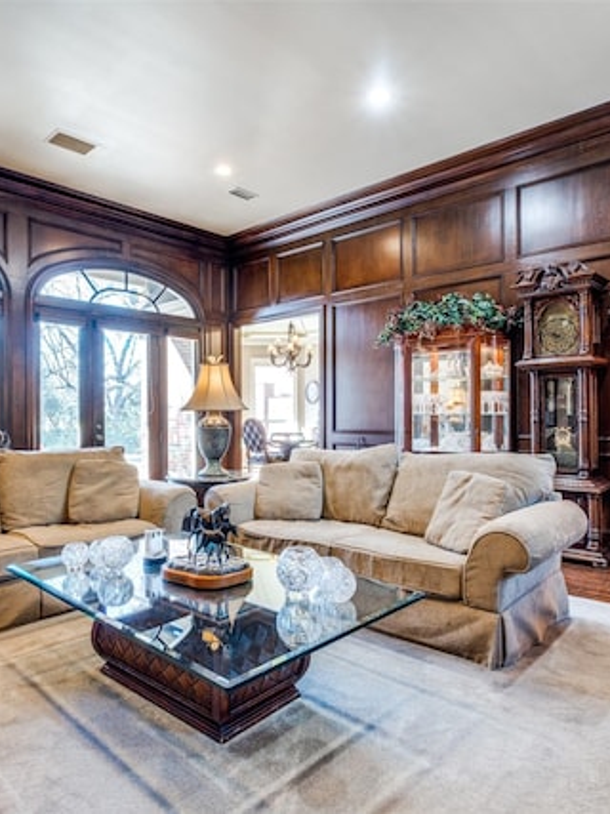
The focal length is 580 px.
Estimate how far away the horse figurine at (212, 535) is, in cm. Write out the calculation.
Endpoints: (220, 505), (219, 566)
Real size ≈ 26.3 cm
Size in pixels = √((220 - 219)² + (566 - 505)²) = 61 px
Distance from the camera = focal length × real size / size in pixels = 580 × 26.3 / 61 = 250.1 cm
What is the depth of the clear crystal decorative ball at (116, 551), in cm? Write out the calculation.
Endpoints: (90, 551), (136, 551)
Real size ≈ 19.7 cm
Size in pixels = 136 - 90 = 46 px
Distance from the camera = focal length × real size / size in pixels = 580 × 19.7 / 46 = 248.4 cm
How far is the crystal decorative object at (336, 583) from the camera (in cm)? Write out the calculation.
Endpoints: (335, 557), (335, 604)
Real size ≈ 18.0 cm
Size in pixels = 604 - 557 = 47 px
Distance from the camera = focal length × real size / size in pixels = 580 × 18.0 / 47 = 222.1 cm
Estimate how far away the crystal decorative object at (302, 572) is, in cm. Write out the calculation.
Endpoints: (276, 569), (323, 569)
Real size ≈ 18.2 cm
Size in pixels = 323 - 276 = 47 px
Distance from the camera = focal length × real size / size in pixels = 580 × 18.2 / 47 = 224.6 cm
